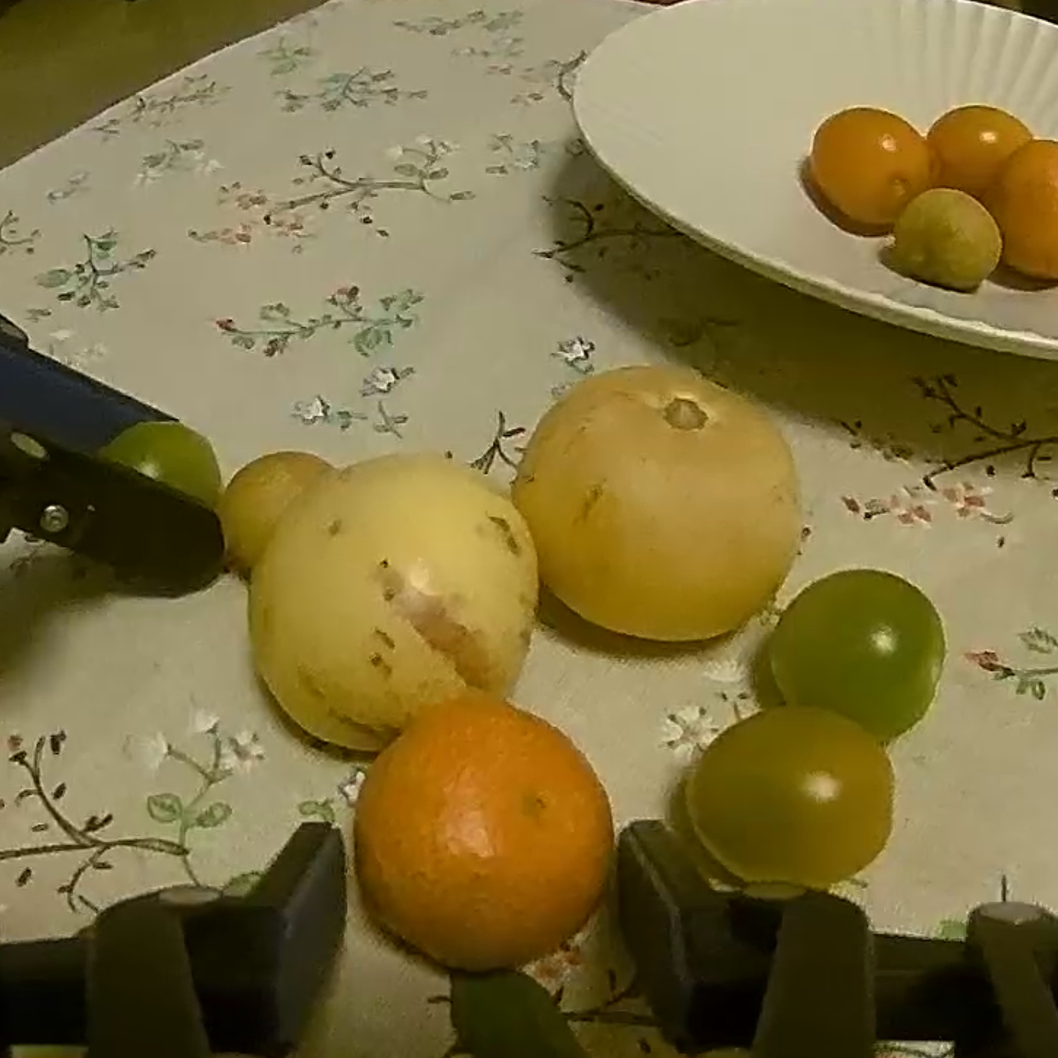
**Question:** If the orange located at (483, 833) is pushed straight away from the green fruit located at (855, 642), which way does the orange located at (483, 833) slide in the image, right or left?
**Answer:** Left

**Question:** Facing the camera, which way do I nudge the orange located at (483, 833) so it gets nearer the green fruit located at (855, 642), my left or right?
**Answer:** Left

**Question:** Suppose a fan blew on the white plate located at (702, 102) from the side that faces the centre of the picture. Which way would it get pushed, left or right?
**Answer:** Right

